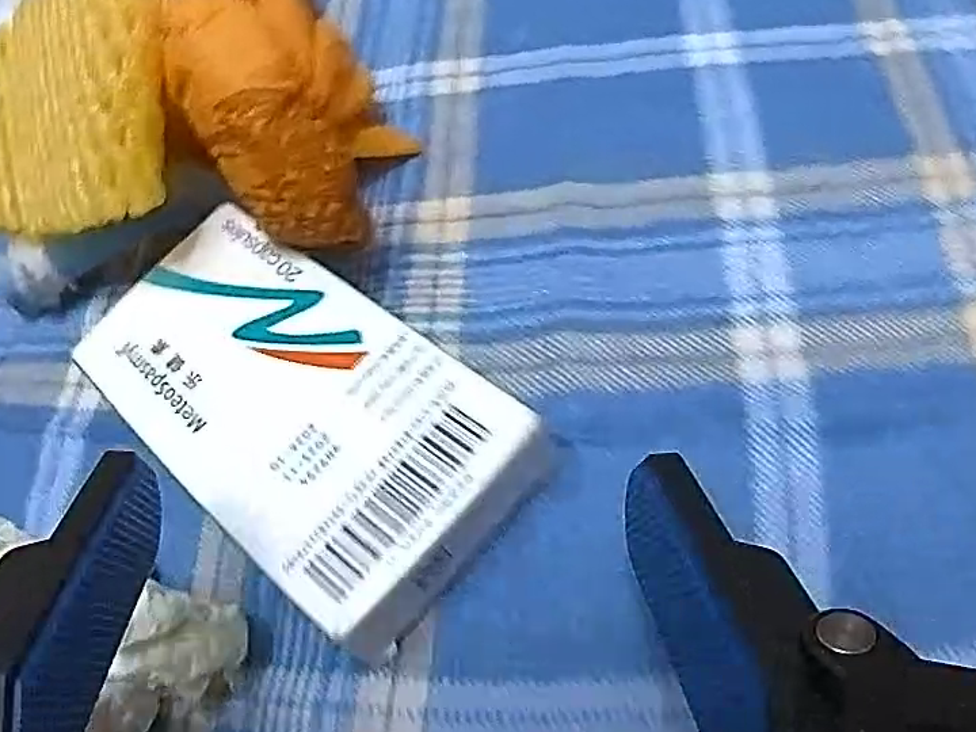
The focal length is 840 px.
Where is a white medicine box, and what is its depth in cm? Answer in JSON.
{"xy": [298, 392], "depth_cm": 14.6}
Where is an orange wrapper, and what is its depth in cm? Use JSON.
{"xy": [271, 92], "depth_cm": 14.9}
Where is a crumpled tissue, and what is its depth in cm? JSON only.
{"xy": [136, 677], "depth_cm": 12.4}
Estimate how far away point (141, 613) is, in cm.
12.7
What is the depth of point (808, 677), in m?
0.068
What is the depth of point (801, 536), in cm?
12.2
